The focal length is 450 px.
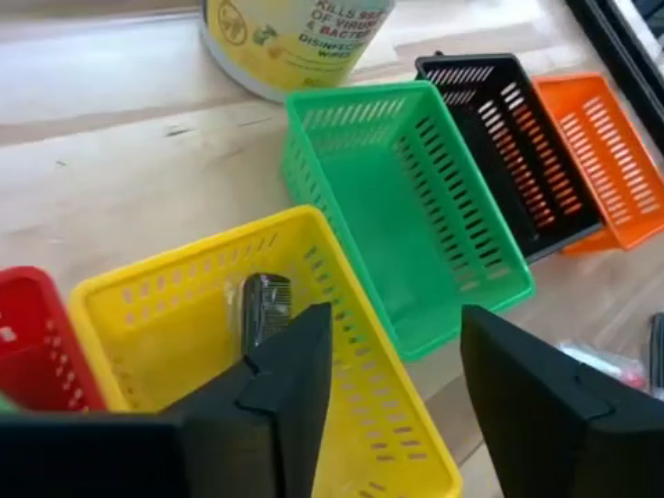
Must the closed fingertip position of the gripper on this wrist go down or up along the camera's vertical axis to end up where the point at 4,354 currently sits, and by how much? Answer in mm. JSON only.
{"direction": "down", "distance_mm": 24}

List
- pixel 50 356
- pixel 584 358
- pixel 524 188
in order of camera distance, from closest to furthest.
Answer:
pixel 50 356 → pixel 584 358 → pixel 524 188

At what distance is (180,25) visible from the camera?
0.300 m

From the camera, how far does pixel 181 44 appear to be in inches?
11.61

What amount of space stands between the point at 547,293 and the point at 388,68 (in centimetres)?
22.7

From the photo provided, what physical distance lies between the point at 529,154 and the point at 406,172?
11.7cm

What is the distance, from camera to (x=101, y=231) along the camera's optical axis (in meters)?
0.235

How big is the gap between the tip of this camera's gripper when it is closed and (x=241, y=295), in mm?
138

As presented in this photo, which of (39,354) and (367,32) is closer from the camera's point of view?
(39,354)

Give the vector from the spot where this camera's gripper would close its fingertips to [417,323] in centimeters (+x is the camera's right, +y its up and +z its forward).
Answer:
(3.8, -2.7, 17.2)

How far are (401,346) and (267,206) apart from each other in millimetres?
117

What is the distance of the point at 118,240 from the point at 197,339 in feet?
0.216

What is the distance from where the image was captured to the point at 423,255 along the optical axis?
0.311 m

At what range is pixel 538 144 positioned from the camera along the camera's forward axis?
35.4 centimetres

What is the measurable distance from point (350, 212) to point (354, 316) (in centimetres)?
9.7

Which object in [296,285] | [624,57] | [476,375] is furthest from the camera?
[624,57]

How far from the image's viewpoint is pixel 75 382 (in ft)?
0.543

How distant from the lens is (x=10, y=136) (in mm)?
233

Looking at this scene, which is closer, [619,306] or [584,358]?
[584,358]

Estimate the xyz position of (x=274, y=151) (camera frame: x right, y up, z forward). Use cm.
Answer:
(-3.7, 6.3, 29.5)

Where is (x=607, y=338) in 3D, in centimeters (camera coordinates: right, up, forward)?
(23.5, -7.6, 36.5)

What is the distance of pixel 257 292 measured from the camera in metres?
0.233

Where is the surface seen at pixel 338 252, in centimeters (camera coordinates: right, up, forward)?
(0.3, -0.2, 21.8)

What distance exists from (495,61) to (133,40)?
262mm

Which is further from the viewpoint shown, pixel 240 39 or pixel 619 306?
pixel 619 306

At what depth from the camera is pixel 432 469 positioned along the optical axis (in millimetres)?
209

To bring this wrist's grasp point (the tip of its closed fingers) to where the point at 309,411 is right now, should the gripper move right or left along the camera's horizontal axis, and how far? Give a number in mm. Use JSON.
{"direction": "left", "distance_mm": 20}
